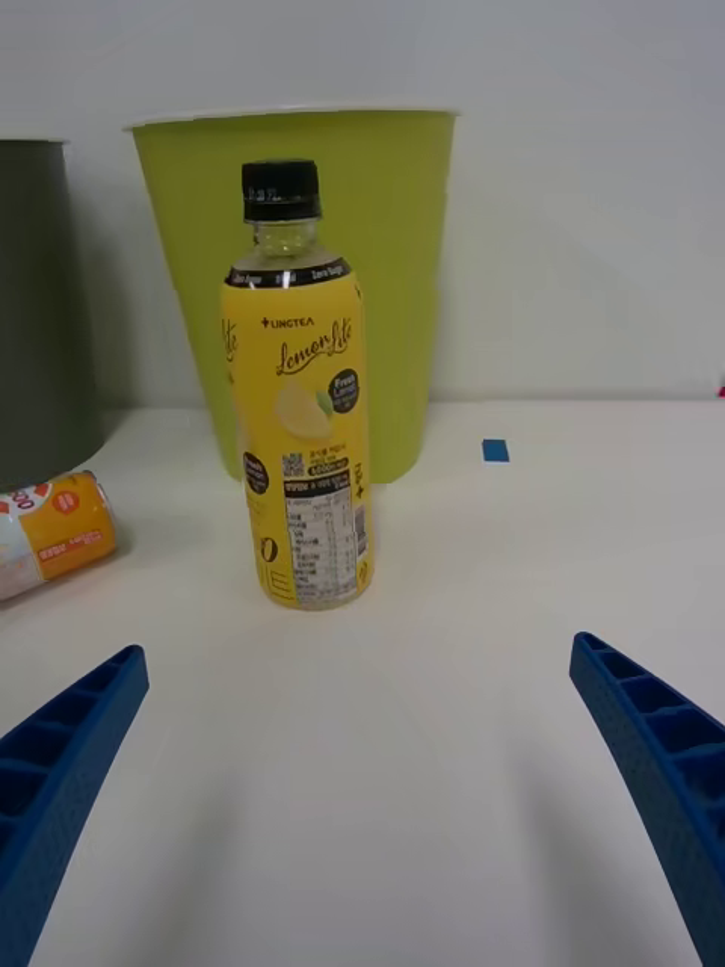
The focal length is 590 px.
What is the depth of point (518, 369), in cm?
54.3
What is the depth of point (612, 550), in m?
0.346
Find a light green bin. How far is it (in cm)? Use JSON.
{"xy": [384, 192], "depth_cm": 31.7}
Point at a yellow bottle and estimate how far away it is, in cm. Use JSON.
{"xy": [293, 337], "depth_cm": 23.6}
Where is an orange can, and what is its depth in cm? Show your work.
Location: (61, 525)
Opposite edges: (34, 486), (61, 574)
Apparent size = sqrt((61 - 34)^2 + (574 - 486)^2) = 92 px
True size: about 5.1 cm
Distance from the camera = focal length * true size / apparent size = 590 * 5.1 / 92 = 32.7 cm
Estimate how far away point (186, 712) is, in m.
0.255
